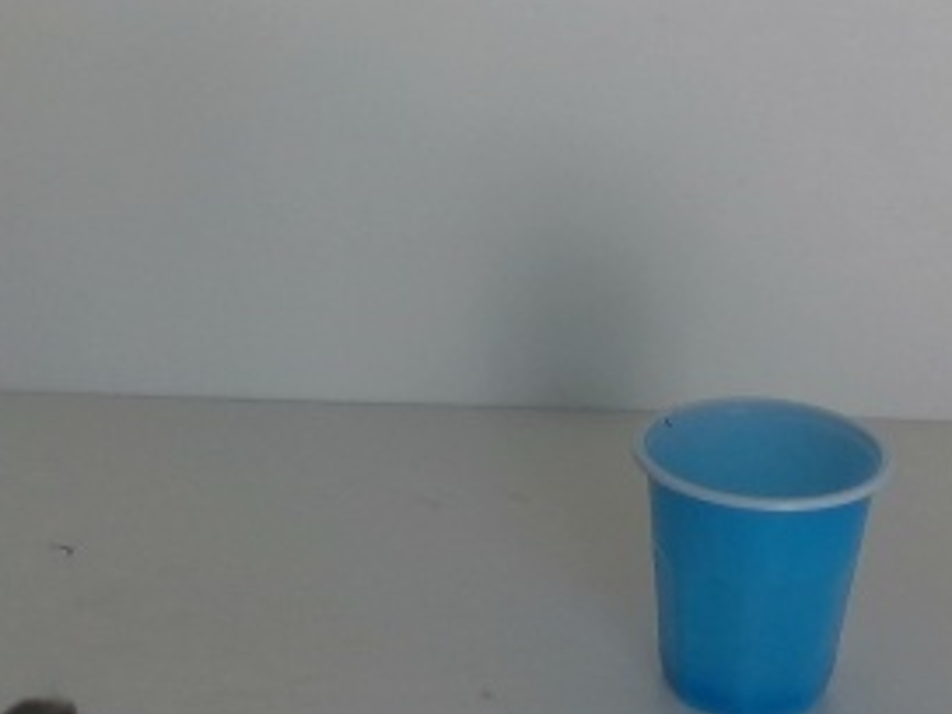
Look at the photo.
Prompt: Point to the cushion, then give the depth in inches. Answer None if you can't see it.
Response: None

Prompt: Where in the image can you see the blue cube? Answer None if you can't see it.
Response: None

